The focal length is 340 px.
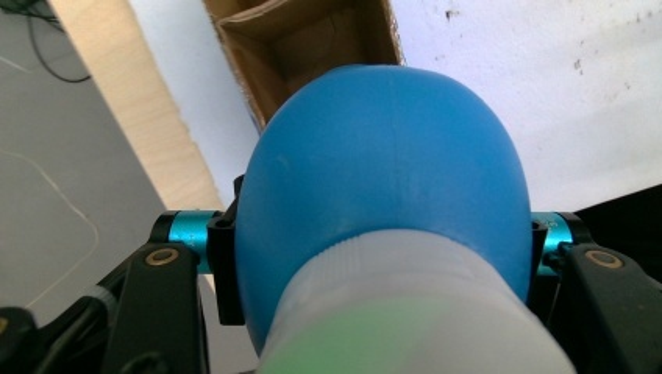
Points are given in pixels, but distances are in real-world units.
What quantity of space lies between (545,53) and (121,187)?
120.7 cm

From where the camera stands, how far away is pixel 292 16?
24.6 cm

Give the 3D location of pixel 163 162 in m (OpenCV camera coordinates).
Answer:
(-0.189, -0.027, 0.383)

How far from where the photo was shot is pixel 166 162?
0.383 m

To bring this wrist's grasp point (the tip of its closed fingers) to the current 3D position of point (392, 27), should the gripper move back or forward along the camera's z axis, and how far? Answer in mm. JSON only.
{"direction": "forward", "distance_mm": 68}

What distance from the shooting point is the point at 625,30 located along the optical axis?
333 mm

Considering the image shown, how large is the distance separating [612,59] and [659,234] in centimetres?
23.4

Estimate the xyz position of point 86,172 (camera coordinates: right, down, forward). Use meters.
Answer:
(-0.798, -0.046, 1.102)

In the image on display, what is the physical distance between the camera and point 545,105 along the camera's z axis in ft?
1.163

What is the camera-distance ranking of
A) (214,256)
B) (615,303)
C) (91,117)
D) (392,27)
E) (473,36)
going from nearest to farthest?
(615,303)
(214,256)
(392,27)
(473,36)
(91,117)

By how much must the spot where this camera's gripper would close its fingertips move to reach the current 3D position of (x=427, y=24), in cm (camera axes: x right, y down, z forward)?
(8.7, -16.9, 22.3)

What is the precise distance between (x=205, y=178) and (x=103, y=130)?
90.1 cm

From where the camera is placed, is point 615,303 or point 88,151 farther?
point 88,151

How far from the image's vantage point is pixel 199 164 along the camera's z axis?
0.383m

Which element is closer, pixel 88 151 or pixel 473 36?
pixel 473 36

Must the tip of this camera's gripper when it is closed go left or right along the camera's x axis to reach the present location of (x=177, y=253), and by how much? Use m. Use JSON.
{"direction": "left", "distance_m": 0.048}

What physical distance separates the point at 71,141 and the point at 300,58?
1.082m

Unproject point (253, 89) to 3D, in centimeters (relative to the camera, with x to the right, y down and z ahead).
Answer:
(-4.7, -6.0, 20.8)

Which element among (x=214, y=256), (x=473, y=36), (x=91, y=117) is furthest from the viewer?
(x=91, y=117)

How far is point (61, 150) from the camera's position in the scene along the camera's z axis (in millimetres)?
1081

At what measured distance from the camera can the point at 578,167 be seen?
372mm

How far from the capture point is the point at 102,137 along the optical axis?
1072 millimetres

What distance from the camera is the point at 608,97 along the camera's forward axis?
35.0 centimetres

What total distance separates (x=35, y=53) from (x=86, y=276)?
29.67 inches

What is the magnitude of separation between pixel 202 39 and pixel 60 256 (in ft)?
4.093

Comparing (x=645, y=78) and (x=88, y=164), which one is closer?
(x=645, y=78)

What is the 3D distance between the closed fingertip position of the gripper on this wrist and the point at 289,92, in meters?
0.262
